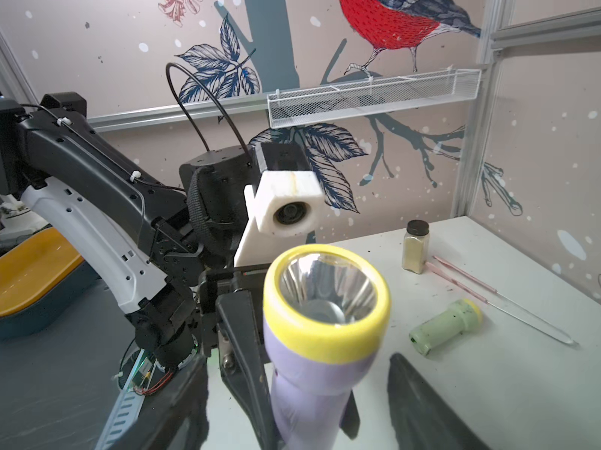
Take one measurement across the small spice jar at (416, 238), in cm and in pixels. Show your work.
Real size ~ 10.9 cm
Edge pixels: (412, 271), (419, 219)
Size in the image = sqrt((419 - 412)**2 + (271 - 219)**2) = 52 px
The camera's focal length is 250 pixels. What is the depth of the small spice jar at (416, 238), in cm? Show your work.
Depth = focal length * real size / size in the image = 250 * 10.9 / 52 = 52.4 cm
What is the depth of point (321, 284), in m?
0.095
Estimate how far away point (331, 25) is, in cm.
54.2
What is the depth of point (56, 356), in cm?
49.7
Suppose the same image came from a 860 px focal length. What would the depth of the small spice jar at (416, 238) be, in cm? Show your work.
Depth = focal length * real size / size in the image = 860 * 10.9 / 52 = 180.3 cm
